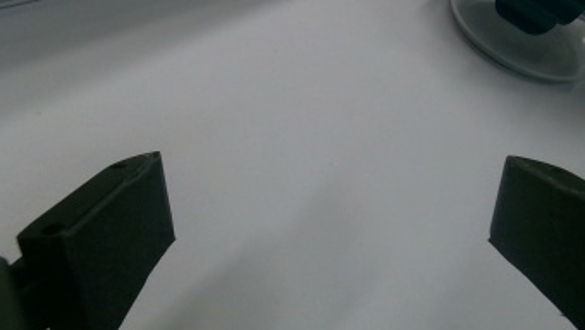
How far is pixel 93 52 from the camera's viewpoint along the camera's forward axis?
0.189 metres

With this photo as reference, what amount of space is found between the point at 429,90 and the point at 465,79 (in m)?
0.036

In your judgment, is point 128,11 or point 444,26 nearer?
point 128,11

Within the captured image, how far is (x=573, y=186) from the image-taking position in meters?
0.075

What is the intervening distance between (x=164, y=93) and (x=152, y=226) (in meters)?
0.110

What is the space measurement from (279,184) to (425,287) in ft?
0.249

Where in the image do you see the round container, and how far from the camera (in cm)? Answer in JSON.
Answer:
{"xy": [542, 43], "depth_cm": 29.8}

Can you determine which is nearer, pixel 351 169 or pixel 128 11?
pixel 351 169

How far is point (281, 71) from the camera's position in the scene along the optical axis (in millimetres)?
212

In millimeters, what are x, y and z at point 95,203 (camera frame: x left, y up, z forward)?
(38, -7, 72)

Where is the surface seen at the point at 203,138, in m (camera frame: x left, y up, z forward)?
(0.040, 0.012, 0.173)

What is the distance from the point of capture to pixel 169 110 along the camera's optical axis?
0.585ft

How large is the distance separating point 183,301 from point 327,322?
0.172 feet

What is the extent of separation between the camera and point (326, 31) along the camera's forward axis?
0.244 metres

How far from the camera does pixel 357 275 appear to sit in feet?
0.486

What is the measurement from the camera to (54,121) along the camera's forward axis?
162 millimetres

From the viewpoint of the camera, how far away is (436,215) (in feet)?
0.575

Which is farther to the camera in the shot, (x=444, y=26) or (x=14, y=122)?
(x=444, y=26)
